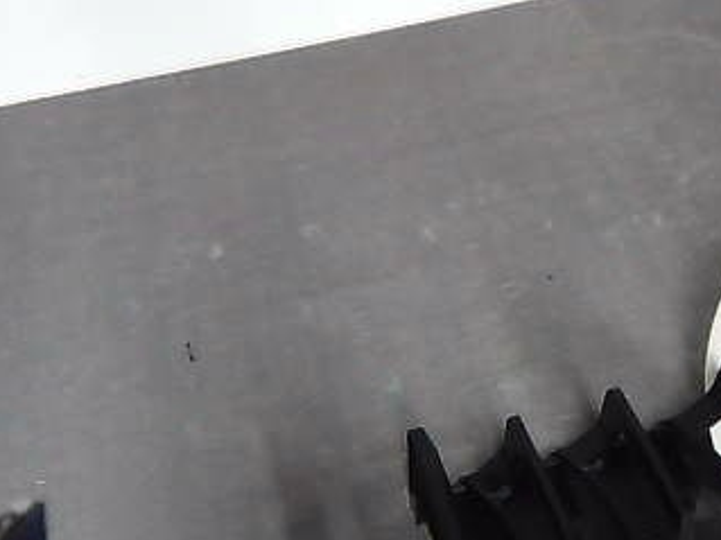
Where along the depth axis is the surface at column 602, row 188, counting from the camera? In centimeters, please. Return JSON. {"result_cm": 72.5}
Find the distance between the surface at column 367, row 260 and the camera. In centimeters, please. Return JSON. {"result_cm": 69.6}
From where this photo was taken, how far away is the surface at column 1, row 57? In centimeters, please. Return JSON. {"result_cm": 80.4}
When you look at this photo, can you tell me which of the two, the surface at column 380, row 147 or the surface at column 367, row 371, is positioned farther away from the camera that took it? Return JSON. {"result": "surface at column 380, row 147"}
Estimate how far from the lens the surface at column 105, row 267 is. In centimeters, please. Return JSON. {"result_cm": 70.7}
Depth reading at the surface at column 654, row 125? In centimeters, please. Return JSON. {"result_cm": 76.4}
